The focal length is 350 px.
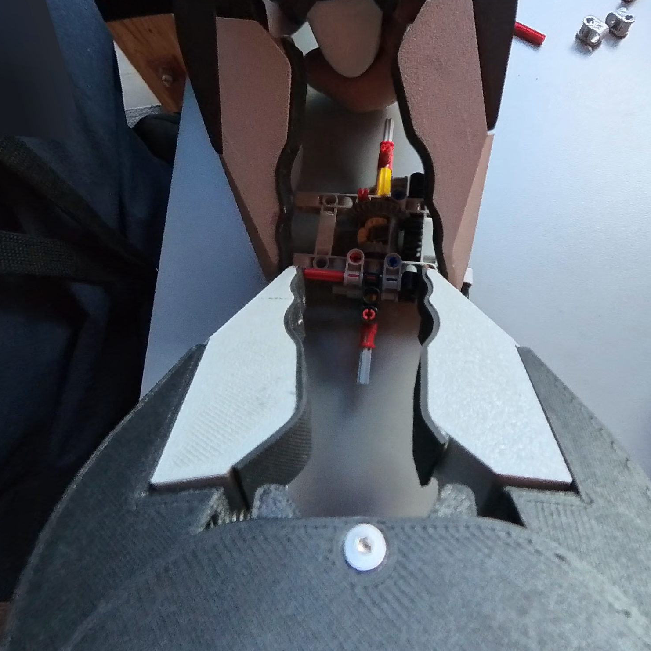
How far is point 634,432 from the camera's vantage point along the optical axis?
132 millimetres

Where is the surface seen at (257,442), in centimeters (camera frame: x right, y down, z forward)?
(-1.2, 2.2, 7.1)

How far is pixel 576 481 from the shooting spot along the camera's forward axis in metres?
0.06

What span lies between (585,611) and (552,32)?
27.8 cm

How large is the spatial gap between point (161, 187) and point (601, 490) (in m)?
0.26

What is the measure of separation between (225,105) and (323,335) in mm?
99

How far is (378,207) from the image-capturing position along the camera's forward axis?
0.15m

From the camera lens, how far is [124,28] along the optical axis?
0.90m

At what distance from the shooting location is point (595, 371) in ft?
0.46

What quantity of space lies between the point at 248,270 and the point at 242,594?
15.4 cm

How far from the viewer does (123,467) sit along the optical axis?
0.07 meters

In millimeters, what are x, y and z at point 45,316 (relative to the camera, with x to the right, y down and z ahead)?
(-111, -5, 156)

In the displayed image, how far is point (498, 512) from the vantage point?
6.3 centimetres

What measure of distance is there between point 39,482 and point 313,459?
4.59 inches

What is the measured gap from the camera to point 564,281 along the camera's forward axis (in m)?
0.15

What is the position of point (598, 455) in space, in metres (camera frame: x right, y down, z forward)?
(0.052, 0.024, 0.063)

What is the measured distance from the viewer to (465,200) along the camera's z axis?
0.12 metres
